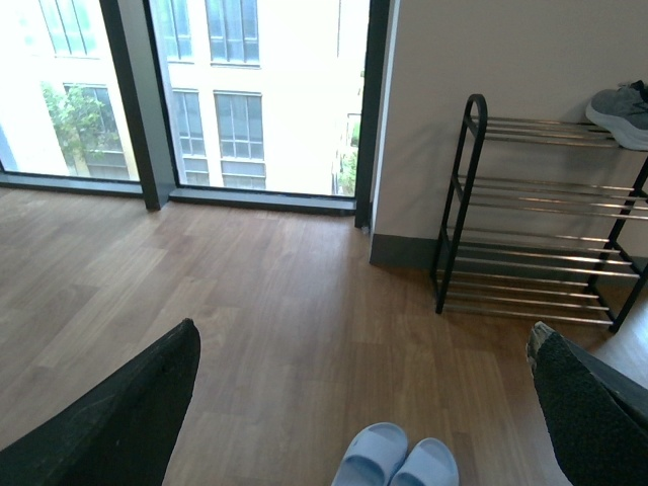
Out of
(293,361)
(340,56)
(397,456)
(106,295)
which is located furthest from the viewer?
(340,56)

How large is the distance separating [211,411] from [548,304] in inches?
32.86

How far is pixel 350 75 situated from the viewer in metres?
1.432

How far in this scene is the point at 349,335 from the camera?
959mm

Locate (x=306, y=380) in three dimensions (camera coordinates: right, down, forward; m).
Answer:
(-0.037, 0.278, 0.855)

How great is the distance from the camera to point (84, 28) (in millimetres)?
1471

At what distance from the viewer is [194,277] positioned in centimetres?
117.3

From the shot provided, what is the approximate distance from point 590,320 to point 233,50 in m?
1.414

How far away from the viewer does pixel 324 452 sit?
0.728 meters

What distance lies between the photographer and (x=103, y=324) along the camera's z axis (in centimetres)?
101.6

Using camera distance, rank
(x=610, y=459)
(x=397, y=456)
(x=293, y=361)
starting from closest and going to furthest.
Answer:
1. (x=610, y=459)
2. (x=397, y=456)
3. (x=293, y=361)

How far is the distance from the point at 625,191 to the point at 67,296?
1.504 metres

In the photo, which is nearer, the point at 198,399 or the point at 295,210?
the point at 198,399

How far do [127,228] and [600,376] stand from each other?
60.80 inches

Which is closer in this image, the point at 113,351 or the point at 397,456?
the point at 397,456

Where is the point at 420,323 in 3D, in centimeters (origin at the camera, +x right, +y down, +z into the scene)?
(23.6, 18.2, 98.6)

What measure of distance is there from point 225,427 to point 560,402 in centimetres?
78.2

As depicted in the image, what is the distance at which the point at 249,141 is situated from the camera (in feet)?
5.381

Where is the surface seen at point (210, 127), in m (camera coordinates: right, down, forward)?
(-0.458, -0.490, 1.626)

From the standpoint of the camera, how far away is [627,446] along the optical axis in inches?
2.81

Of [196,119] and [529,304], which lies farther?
[196,119]

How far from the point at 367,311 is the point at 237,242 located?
52.5 cm

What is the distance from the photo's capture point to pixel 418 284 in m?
1.114
